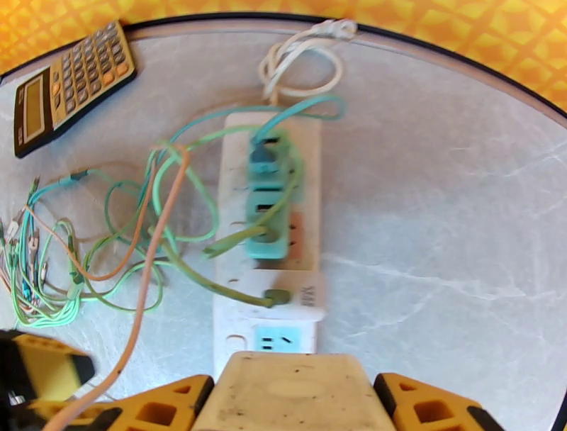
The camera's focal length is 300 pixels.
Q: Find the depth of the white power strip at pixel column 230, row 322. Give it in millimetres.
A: Around 215 mm.
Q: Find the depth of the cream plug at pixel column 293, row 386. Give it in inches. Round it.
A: About 3 in.
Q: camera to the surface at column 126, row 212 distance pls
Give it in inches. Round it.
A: The depth is 10 in.
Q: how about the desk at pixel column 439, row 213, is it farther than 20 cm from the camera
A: Yes
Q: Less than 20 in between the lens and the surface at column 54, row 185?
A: Yes
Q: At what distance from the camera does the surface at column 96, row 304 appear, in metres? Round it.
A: 0.24 m from the camera.
